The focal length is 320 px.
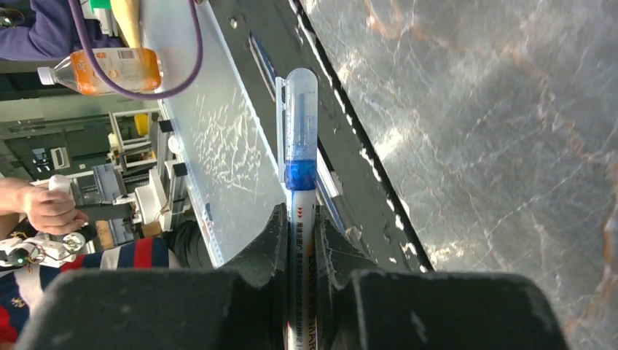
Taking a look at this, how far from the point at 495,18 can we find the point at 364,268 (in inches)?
4.57

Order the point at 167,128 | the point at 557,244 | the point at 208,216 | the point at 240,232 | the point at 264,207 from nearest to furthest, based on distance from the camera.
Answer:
the point at 557,244, the point at 264,207, the point at 240,232, the point at 208,216, the point at 167,128

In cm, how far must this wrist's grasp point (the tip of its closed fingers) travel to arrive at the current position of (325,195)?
10.5

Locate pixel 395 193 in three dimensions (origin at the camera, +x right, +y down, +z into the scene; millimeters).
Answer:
(54, 11, 193)

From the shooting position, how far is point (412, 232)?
7.40 inches

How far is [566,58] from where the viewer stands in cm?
10.9

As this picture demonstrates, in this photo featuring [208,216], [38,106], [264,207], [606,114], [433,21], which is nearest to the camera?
[606,114]

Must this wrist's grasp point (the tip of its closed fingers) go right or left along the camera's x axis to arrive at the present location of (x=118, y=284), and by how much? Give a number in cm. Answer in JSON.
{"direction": "left", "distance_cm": 1.9}

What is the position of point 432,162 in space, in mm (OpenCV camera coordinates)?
(66, -7, 165)

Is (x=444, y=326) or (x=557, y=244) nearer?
(x=444, y=326)

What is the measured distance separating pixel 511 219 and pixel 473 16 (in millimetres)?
89

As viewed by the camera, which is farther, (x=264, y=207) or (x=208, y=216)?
(x=208, y=216)

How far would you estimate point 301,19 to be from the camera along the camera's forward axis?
22.9 centimetres

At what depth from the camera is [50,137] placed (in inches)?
168.11

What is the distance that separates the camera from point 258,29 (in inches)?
11.02

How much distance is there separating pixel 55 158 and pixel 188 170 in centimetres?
495.3

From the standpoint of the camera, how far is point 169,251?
941 mm

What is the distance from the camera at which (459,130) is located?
0.488 ft

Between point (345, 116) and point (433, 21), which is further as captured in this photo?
point (345, 116)

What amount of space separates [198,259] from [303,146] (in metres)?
0.760

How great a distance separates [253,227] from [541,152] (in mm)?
332

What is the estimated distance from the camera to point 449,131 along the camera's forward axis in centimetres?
15.3

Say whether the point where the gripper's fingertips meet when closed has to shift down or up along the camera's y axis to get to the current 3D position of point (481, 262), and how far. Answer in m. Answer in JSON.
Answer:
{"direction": "down", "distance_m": 0.026}

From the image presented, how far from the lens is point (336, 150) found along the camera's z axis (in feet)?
0.760

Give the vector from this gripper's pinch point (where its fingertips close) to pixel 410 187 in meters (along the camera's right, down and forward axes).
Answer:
(0.061, -0.010, 0.032)

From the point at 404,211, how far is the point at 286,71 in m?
0.150

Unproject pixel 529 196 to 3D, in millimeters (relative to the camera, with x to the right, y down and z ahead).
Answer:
(92, 8, 130)
